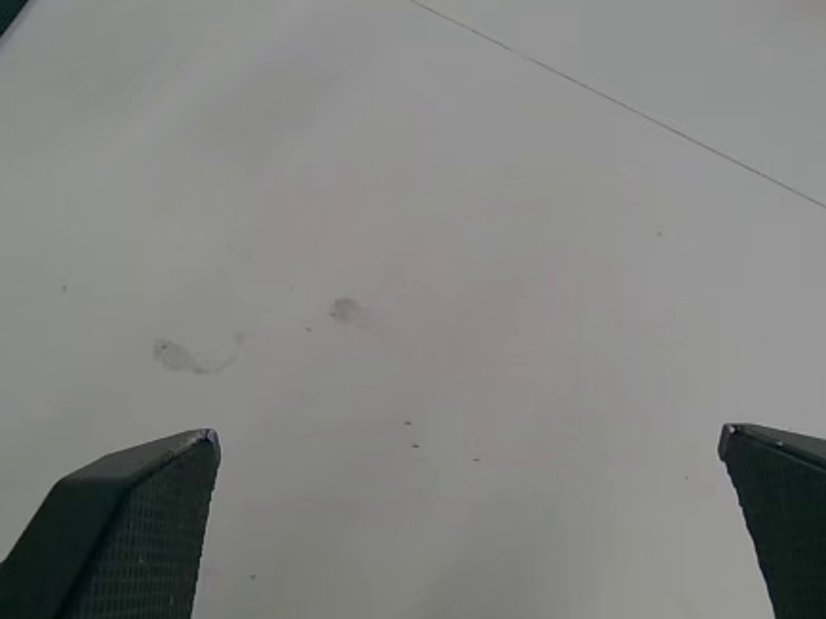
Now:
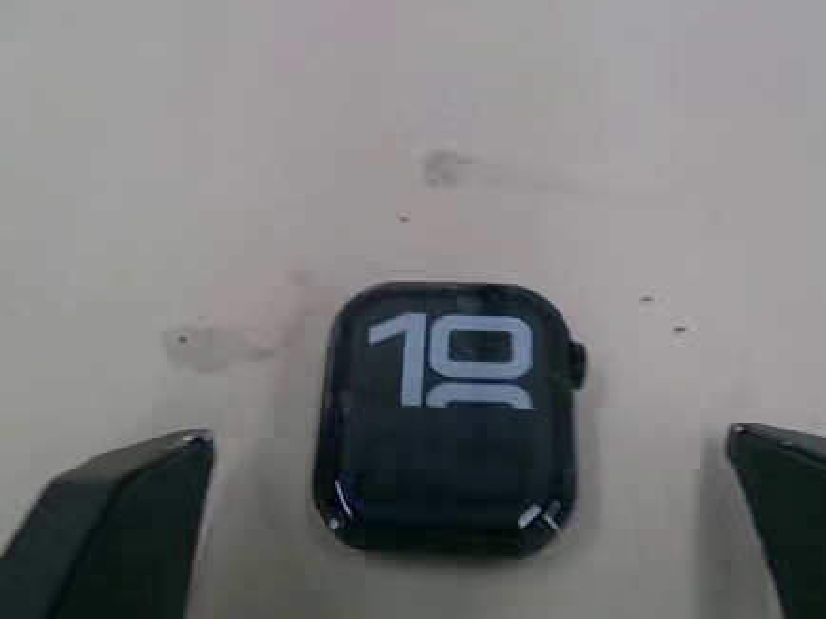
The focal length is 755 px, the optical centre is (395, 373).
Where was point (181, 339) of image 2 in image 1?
[163, 346]
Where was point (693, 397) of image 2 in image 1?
[404, 478]
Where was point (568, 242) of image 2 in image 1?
[389, 374]
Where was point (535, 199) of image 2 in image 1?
[387, 343]
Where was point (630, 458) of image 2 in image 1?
[356, 494]
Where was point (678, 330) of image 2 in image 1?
[417, 442]
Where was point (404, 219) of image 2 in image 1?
[312, 326]
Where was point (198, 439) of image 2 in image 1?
on the gripper
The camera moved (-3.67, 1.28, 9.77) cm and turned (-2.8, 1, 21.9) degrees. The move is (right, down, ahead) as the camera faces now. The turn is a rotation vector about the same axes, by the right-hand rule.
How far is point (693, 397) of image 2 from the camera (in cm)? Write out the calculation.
In image 1: (404, 478)
Lens distortion: small
Without the rotation = (404, 478) rotated by (2.8, -1, -21.9) degrees = (422, 433)
Parallax in x = 422 - 693 = -271 px
Pixels from centre = 422 - 395 = 27 px
Depth = (focal length * move right - pixels from centre * move ahead) / parallax = (755 * (-3.67) - 27 * 9.77) / (-271) = (-2770.85 - 263.79) / (-271) = -3034.64 / (-271) = 11.2 cm
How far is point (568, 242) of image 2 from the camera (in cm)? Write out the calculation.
In image 1: (389, 374)
Lens distortion: small
Without the rotation = (389, 374) rotated by (2.8, -1, -21.9) degrees = (370, 343)
Parallax in x = 370 - 568 = -198 px
Pixels from centre = 370 - 395 = -25 px
Depth = (focal length * move right - pixels from centre * move ahead) / parallax = (755 * (-3.67) - (-25) * 9.77) / (-198) = (-2770.85 - (-244.25)) / (-198) = -2526.6 / (-198) = 12.8 cm
